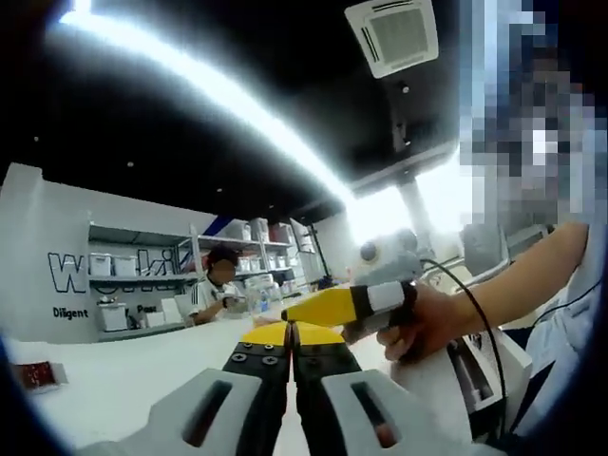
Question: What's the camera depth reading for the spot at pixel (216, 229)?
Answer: About 355 cm

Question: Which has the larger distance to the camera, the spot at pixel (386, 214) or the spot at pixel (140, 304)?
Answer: The spot at pixel (386, 214)

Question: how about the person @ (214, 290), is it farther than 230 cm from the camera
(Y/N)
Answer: N

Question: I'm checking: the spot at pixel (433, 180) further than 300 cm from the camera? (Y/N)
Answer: Y

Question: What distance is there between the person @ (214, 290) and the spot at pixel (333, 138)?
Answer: About 259 cm

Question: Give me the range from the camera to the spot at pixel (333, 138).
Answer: About 278 cm

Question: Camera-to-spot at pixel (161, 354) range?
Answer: About 40 cm

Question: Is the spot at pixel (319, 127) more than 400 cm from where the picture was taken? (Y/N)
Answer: N

